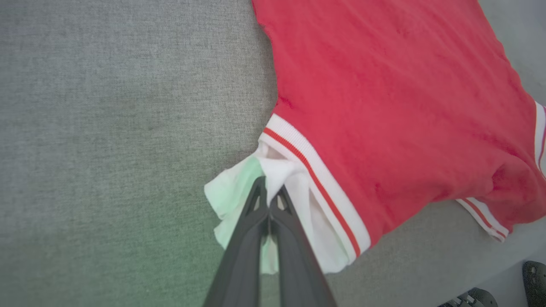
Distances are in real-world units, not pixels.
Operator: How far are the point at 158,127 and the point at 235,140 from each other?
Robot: 1.9 inches.
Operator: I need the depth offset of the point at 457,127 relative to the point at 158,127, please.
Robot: 2.2 inches.
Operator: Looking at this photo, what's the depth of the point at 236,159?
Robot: 5.6 inches.
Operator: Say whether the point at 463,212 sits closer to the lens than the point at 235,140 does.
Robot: No.
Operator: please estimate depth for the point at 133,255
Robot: 4.7 inches.
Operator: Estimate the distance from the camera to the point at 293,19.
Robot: 6.3 inches.
